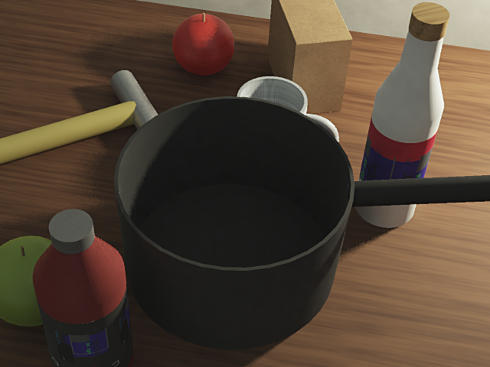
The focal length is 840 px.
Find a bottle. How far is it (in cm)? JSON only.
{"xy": [83, 296], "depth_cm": 59.3}
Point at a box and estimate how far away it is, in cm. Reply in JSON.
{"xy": [311, 50], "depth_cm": 86.2}
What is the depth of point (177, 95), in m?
0.94
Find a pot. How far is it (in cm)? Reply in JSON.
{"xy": [245, 215], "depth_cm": 81.8}
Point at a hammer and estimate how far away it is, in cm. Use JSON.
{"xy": [84, 124], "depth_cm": 87.0}
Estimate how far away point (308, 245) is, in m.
0.80
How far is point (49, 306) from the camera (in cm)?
60.0
